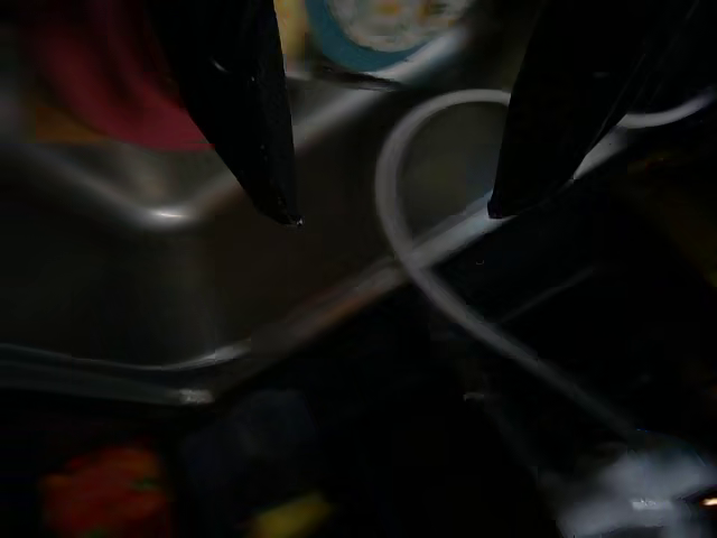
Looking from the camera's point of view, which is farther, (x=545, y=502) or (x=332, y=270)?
(x=332, y=270)

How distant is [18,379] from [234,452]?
0.726 ft

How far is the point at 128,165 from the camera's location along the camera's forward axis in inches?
17.18

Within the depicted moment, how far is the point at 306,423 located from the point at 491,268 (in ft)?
0.87

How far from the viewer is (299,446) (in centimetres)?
46.2

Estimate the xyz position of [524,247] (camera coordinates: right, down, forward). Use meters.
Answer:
(0.183, -0.030, 0.487)

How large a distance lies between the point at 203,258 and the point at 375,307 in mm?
192

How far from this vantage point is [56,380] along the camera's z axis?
32.4 cm

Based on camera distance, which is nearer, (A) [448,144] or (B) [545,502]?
(B) [545,502]

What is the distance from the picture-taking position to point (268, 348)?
0.45m

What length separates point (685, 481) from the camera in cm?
23.8

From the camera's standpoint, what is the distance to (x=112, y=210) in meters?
0.44

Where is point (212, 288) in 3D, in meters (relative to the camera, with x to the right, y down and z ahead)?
(-0.151, 0.014, 0.461)

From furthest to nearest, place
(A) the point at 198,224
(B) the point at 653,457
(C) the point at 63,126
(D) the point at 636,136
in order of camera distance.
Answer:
(A) the point at 198,224, (D) the point at 636,136, (C) the point at 63,126, (B) the point at 653,457

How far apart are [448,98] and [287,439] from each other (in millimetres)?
381

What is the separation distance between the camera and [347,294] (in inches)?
17.56

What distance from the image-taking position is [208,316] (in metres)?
0.45

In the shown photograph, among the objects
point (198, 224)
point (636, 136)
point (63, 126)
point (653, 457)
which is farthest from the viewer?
point (198, 224)

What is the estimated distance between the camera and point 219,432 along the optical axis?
47.2cm

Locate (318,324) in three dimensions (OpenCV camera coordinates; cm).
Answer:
(-4.0, 5.0, 45.3)

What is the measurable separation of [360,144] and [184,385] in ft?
1.01

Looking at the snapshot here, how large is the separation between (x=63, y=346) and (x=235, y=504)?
227 millimetres
